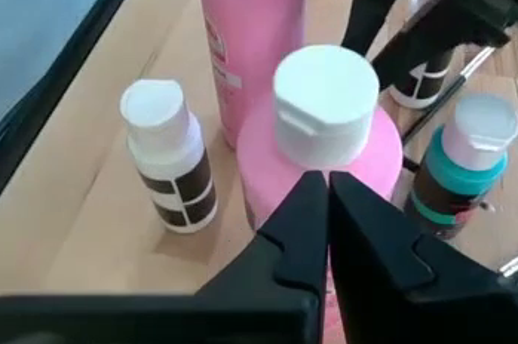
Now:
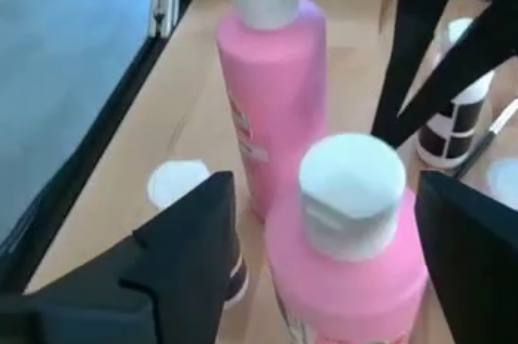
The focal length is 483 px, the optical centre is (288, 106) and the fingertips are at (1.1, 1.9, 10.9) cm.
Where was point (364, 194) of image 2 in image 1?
[339, 102]
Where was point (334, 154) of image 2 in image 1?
[311, 62]
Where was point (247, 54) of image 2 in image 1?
out of view
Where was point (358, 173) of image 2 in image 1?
[334, 82]
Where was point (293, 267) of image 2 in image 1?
[264, 174]
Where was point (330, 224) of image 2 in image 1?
[304, 129]
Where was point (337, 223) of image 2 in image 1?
[311, 128]
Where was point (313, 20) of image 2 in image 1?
out of view
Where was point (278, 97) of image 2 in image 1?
[255, 18]
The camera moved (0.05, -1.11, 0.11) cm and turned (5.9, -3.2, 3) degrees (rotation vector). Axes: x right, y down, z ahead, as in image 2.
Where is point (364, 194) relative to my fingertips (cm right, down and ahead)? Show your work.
Match in image 1: (339, 102)
Lens distortion: small
With the camera's turn undone = (339, 102) rotated by (-5.9, 3.2, -3) degrees = (368, 149)
Disparity in y = 149 - 194 = -45 px
Pixels from centre = 149 - 106 = 43 px
Depth = (focal length * move down - pixels from centre * move ahead) / disparity = (483 * (-1.11) - 43 * 0.11) / (-45) = (-536.13 - 4.73) / (-45) = -540.86 / (-45) = 12.0 cm
Right of the camera = (x - centre x) * depth / focal length = (364 - 288) * 12.0 / 483 = 1.9 cm
Down from the camera = (y - centre y) * depth / focal length = (194 - 106) * 12.0 / 483 = 2.2 cm
Offset = (right, down, depth) - fingertips = (1.9, 2.2, 12.0) - (1.1, 1.9, 10.9) = (0.8, 0.3, 1.1) cm
Would closing now pinch that exact spot? maybe
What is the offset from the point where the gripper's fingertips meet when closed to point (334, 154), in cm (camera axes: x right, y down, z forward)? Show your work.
Match in image 1: (311, 62)
Lens distortion: small
With the camera's turn undone = (311, 62) rotated by (-5.9, 3.2, -3) degrees = (337, 110)
Disparity in y = 110 - 154 = -44 px
Pixels from centre = 110 - 106 = 4 px
Depth = (focal length * move down - pixels from centre * move ahead) / disparity = (483 * (-1.11) - 4 * 0.11) / (-44) = (-536.13 - 0.44) / (-44) = -536.57 / (-44) = 12.2 cm
Right of the camera = (x - centre x) * depth / focal length = (334 - 288) * 12.2 / 483 = 1.2 cm
Down from the camera = (y - centre y) * depth / focal length = (154 - 106) * 12.2 / 483 = 1.2 cm
Offset = (right, down, depth) - fingertips = (1.2, 1.2, 12.2) - (1.1, 1.9, 10.9) = (0.1, -0.7, 1.3) cm
Would closing now pinch that exact spot? maybe
